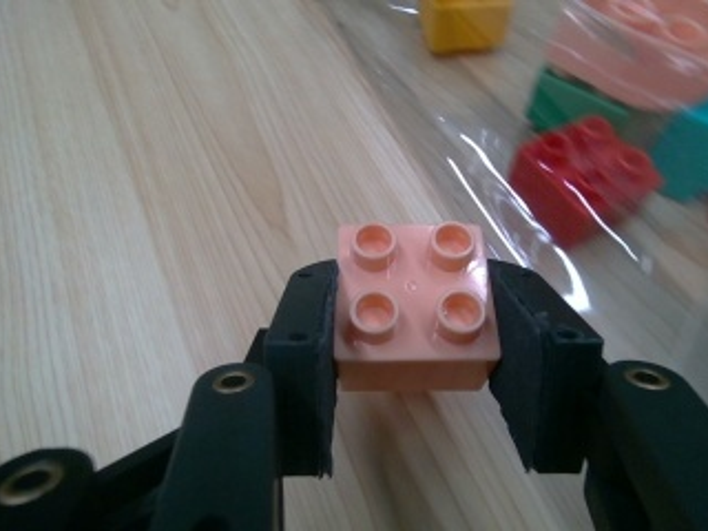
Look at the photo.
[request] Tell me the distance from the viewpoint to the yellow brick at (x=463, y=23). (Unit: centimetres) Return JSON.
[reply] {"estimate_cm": 18.7}
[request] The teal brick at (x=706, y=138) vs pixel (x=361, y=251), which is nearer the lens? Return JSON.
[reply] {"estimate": "pixel (x=361, y=251)"}
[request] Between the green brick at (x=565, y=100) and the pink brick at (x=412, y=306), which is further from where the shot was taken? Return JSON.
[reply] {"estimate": "green brick"}
